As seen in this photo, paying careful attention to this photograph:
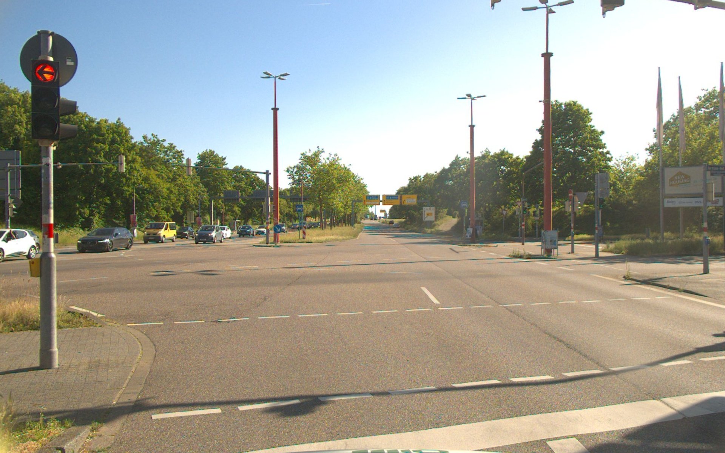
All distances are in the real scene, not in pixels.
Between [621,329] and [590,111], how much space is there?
6080 centimetres

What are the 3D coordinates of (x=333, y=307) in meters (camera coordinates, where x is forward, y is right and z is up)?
(11.70, -0.67, -1.55)

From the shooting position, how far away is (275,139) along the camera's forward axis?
4784cm

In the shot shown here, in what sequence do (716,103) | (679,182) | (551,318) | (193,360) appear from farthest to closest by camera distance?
1. (716,103)
2. (679,182)
3. (551,318)
4. (193,360)

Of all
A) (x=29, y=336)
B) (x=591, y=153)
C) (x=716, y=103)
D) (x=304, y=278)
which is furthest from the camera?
(x=591, y=153)

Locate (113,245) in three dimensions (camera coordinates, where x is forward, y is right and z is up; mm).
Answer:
(37506, -15681, -1343)

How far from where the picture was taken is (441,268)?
21703 mm

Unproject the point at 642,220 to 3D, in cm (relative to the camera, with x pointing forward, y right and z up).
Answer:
(6706, 3013, 25)

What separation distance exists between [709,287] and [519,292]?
16.7ft

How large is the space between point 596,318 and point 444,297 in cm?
347

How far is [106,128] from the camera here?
209 feet

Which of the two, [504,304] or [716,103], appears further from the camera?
[716,103]

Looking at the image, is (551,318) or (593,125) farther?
(593,125)

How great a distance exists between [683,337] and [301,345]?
5.44 m

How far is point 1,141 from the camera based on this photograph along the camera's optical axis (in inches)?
2931

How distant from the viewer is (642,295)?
1407cm

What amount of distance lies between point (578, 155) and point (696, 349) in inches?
2368

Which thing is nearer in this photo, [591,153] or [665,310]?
[665,310]

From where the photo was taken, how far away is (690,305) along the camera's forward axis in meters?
12.4

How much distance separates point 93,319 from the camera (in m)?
9.66

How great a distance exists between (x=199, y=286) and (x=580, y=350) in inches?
402

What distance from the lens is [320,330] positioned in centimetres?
925

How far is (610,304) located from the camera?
1252cm
